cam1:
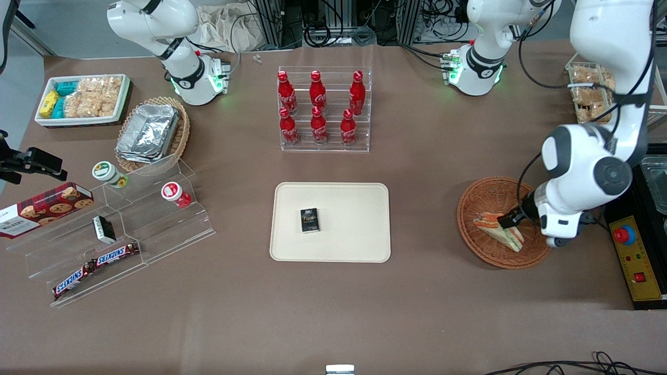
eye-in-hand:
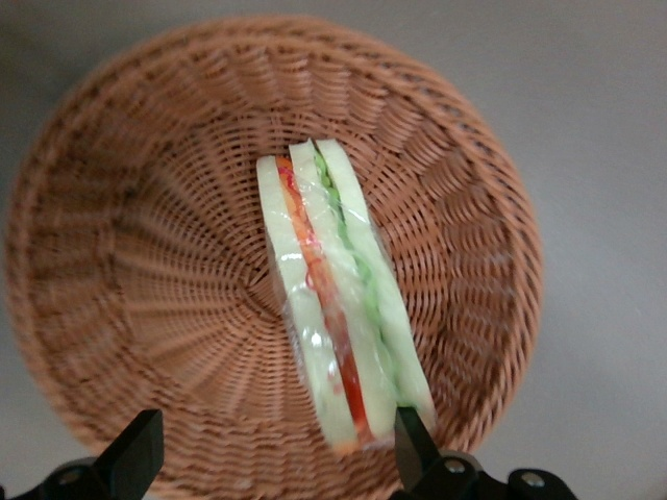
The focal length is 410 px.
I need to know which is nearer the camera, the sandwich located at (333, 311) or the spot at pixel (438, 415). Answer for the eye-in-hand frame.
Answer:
the sandwich located at (333, 311)
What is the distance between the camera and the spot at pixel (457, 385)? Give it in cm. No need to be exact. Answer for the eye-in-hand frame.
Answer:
about 25 cm
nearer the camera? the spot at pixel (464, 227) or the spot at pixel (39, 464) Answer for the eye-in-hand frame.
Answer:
the spot at pixel (464, 227)
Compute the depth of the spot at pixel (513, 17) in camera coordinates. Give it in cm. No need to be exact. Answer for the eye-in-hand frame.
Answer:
about 23 cm
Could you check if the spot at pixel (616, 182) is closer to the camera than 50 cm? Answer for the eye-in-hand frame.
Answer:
yes
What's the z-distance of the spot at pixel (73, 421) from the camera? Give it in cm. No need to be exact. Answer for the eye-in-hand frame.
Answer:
about 23 cm
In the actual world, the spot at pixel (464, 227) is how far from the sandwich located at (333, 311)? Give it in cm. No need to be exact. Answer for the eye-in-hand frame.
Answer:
about 11 cm
